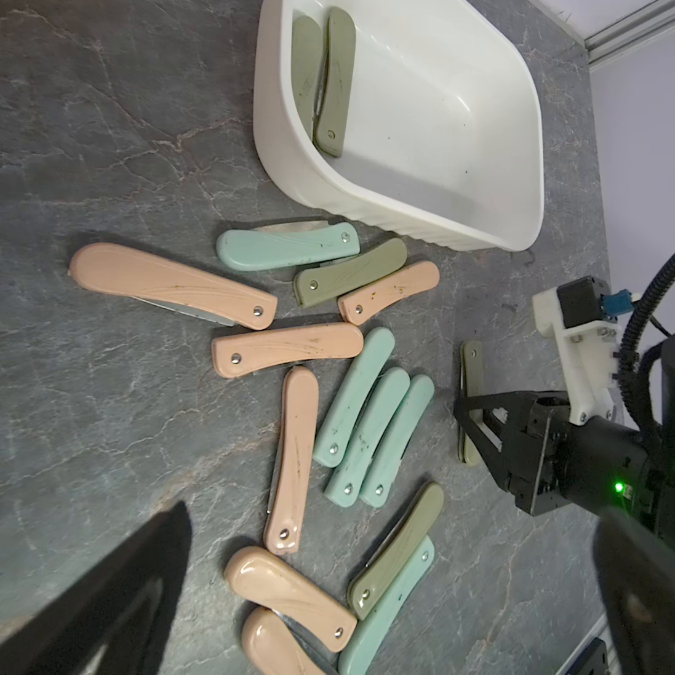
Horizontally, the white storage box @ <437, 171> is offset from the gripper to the right.
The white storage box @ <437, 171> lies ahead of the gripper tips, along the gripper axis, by 0.312 m.
